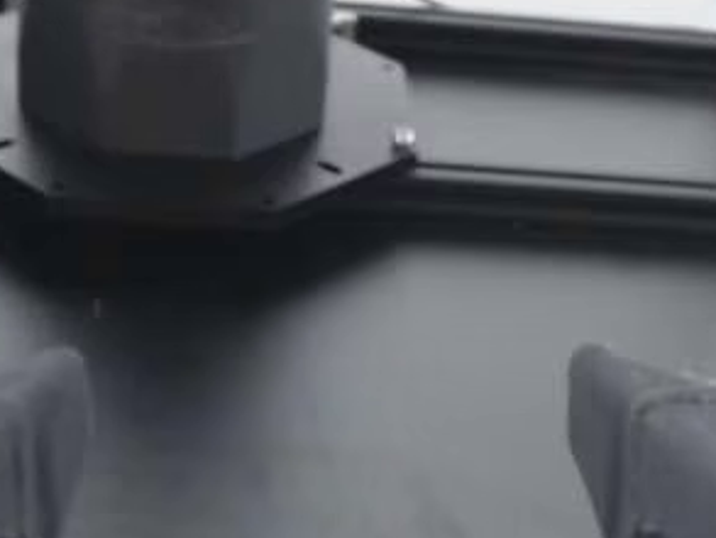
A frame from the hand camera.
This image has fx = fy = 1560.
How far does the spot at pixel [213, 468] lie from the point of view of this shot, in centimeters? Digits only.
47.6

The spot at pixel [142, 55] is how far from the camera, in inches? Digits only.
22.6

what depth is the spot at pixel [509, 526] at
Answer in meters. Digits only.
0.465

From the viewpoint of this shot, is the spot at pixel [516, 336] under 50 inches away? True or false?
true

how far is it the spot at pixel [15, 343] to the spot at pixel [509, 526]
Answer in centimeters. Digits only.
17.7

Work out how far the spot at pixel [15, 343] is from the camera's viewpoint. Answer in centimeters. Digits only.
52.1

